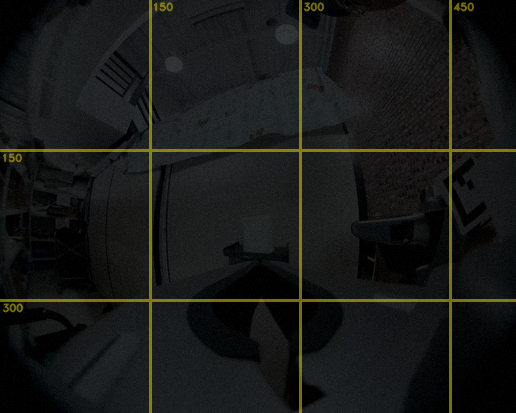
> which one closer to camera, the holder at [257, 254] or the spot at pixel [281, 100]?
The closer one is the holder at [257, 254].
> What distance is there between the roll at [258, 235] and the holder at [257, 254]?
5.2 centimeters
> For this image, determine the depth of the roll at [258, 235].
Around 34.1 centimeters.
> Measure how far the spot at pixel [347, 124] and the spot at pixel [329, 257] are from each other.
Estimated: 45.3 centimeters.
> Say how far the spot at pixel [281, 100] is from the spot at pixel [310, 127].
About 20.2 centimeters, straight-line.
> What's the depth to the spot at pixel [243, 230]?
It's 35.5 centimeters away.
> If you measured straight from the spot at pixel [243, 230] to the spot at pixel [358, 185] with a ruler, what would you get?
I get 37.6 centimeters.
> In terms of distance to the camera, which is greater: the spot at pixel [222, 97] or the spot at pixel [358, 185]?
It would be the spot at pixel [222, 97].
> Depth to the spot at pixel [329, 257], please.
It's roughly 34.2 centimeters from the lens.
